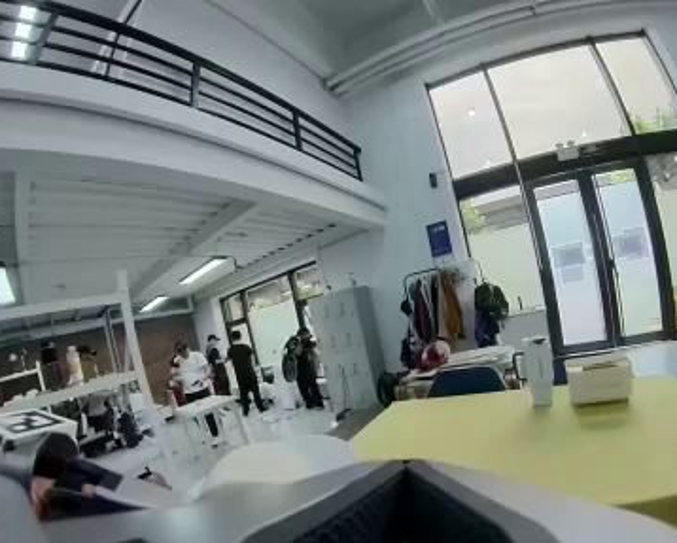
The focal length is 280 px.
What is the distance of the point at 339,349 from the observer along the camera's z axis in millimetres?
4239

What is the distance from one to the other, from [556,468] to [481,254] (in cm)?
368.8

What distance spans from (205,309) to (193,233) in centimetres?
375.0

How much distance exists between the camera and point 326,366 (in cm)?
438.4

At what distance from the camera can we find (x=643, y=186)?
93.93 inches

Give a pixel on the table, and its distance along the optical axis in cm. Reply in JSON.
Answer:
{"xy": [604, 445], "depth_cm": 41.7}

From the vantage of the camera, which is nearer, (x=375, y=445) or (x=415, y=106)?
(x=375, y=445)

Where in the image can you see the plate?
[265, 464]

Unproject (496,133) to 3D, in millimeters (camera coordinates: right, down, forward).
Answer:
(2140, -2093, 3628)

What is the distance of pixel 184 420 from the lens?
3.618 meters

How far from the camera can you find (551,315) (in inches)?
120.60

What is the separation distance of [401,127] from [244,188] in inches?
112.34

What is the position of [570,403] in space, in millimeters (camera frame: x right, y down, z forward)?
(754, 421, 674)

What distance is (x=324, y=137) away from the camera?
399.0 centimetres

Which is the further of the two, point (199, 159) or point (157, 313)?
point (157, 313)

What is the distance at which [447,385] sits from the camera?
3.846ft

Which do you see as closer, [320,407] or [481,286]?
[481,286]

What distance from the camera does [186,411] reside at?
354.4cm

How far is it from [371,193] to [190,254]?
100.13 inches
